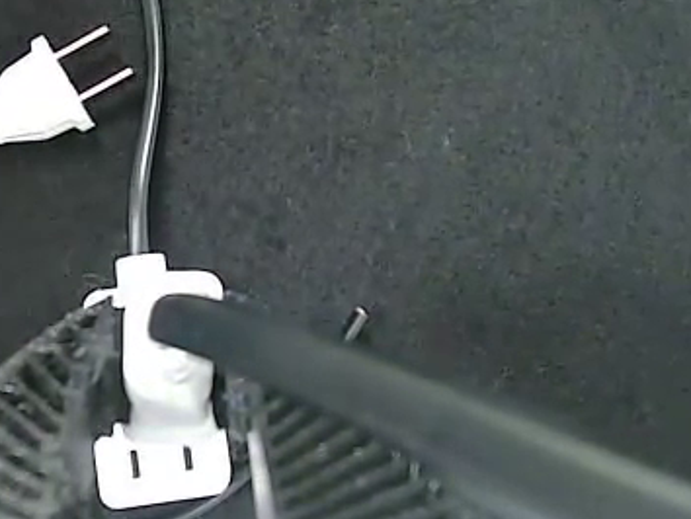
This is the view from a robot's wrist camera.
Is the point at 438,36 out past 50 centimeters from the camera?

no

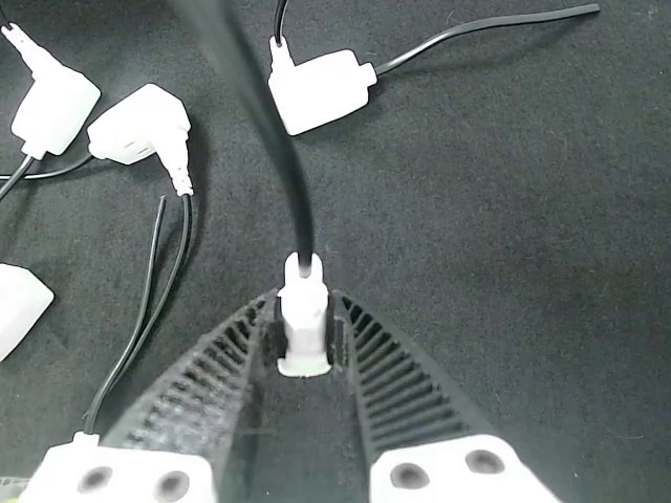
Is the small two-prong plug located at 304,340 out past 20 centimeters from the camera?

no

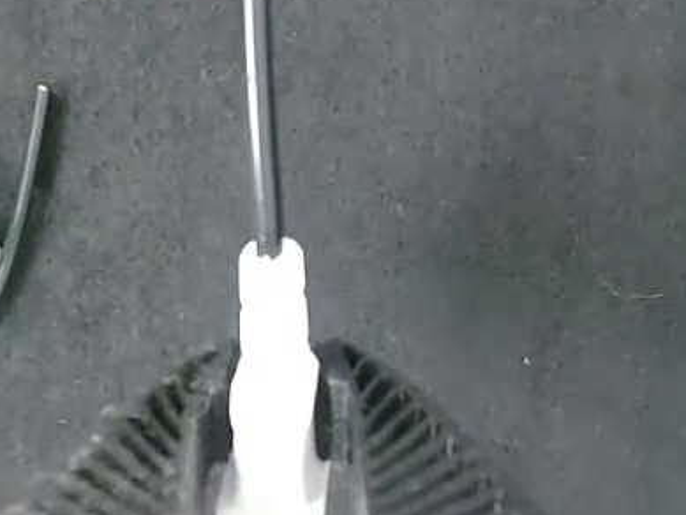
Is the white plug located at 274,306 out past 20 centimeters from the camera?

no

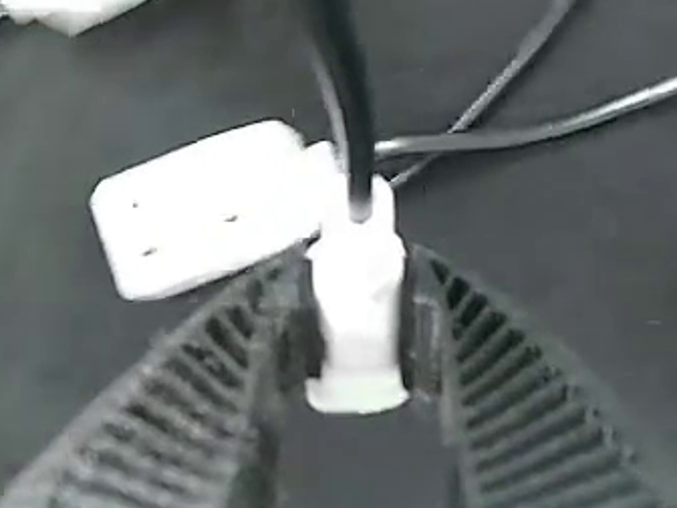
Is the flat white rectangular outlet block located at 196,210 out past 45 centimeters from the camera?

no

